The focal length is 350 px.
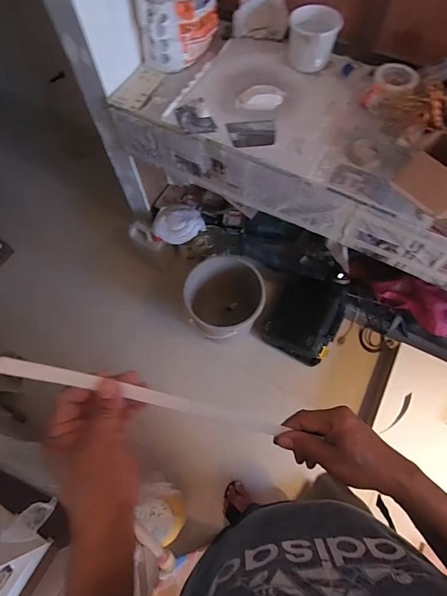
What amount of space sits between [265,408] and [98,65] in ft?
4.346

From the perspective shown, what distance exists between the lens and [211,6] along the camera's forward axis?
1043 millimetres

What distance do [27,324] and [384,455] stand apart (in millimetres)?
1852

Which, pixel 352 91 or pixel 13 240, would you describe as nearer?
pixel 352 91

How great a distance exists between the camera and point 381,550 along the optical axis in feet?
0.988

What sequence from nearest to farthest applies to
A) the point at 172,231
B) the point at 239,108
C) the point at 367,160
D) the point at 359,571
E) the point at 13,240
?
the point at 359,571, the point at 367,160, the point at 239,108, the point at 172,231, the point at 13,240

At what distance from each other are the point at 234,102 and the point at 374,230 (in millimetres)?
559

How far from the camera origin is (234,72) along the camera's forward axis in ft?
3.550

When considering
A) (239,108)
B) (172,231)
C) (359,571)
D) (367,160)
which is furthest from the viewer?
(172,231)

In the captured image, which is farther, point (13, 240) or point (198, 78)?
point (13, 240)

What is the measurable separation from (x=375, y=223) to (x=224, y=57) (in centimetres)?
70.9

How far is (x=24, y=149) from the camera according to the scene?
1.721m

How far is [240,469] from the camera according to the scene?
1.460m

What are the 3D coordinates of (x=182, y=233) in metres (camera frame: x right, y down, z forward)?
(-0.179, -0.280, 1.501)

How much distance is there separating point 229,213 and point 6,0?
137.1cm

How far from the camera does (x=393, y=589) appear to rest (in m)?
0.253

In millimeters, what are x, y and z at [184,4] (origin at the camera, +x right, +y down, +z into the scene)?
(-110, -834, 989)

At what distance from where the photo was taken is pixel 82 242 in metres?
1.954

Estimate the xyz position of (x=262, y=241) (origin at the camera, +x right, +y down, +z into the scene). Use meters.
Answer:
(0.196, -0.284, 1.737)

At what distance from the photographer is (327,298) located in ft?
5.436

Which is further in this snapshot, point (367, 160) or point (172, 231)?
point (172, 231)

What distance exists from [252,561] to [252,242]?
1.528 meters

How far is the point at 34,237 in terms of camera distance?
182.2 centimetres
